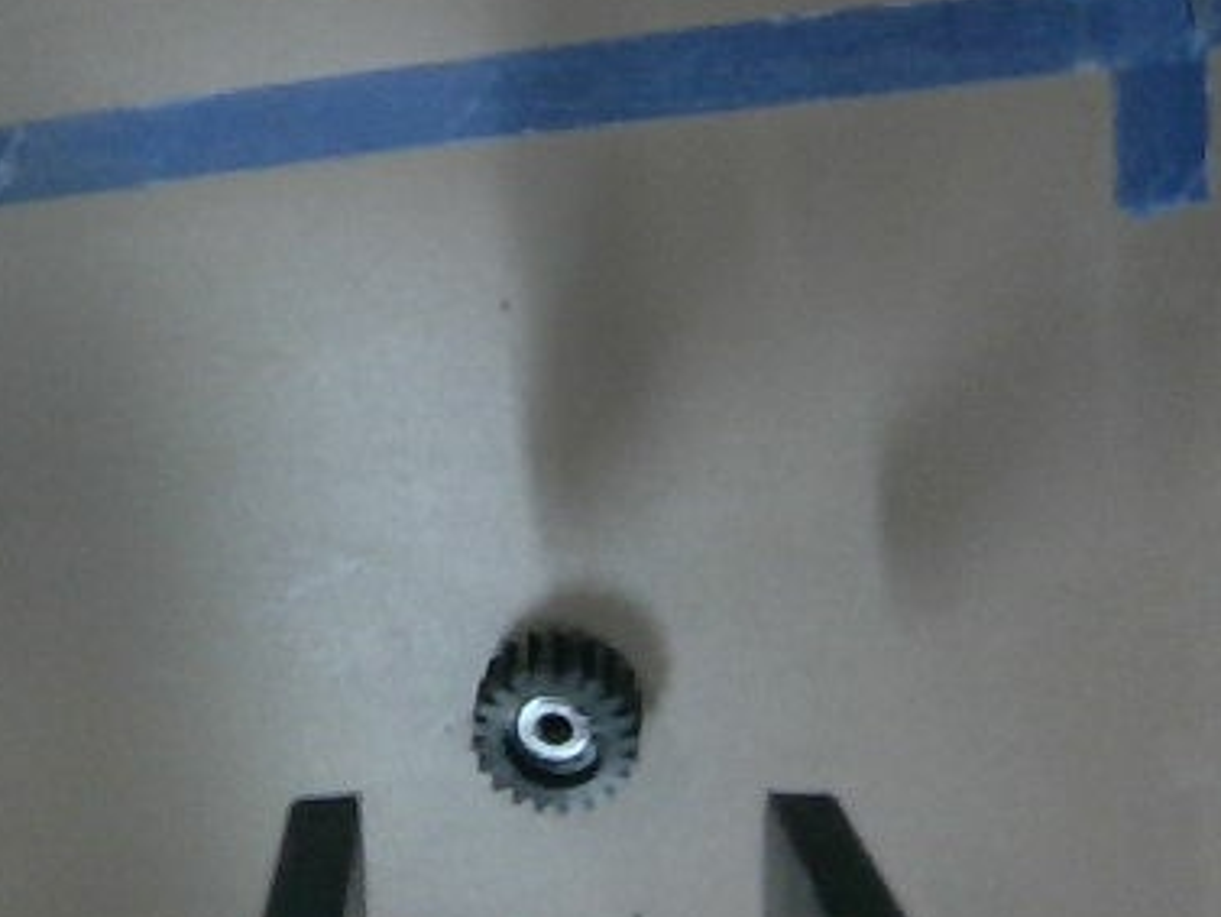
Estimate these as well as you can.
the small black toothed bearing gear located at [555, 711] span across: 0.9 in
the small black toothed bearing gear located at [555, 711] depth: 7.7 in
